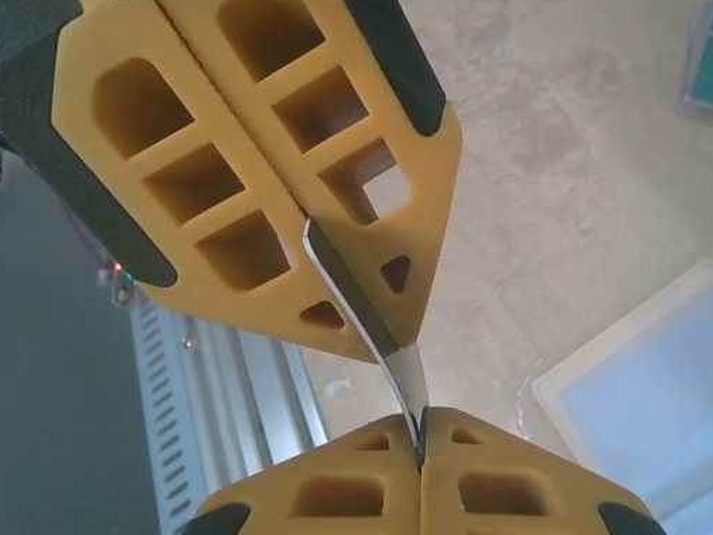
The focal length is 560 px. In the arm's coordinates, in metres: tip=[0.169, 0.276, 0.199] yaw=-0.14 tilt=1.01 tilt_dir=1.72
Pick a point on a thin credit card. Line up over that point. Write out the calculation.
Thin credit card: pixel (408, 375)
Spot straight below the gripper: (601, 493)
Gap right in the image ≈ 0.002 m
Gap up in the image ≈ 0.008 m
Image right, in the arm's axes = (cos(yaw), sin(yaw)) = (cos(-0.14), sin(-0.14)) = (0.990, -0.140)
Image up, in the arm's axes = (-sin(yaw), cos(yaw)) = (0.140, 0.990)
Move = gap right * image right + gap up * image up = 0.002 * (0.990, -0.140) + 0.008 * (0.140, 0.990) = (0.003, 0.008) m
New position = tip + move = (0.169, 0.276) + (0.003, 0.008) = (0.172, 0.284) m
Distance to move = sqrt(0.003^2 + 0.008^2) = 0.009 m
Lined up before moving (within 0.02 m)? 0.009 < 0.02, so yes
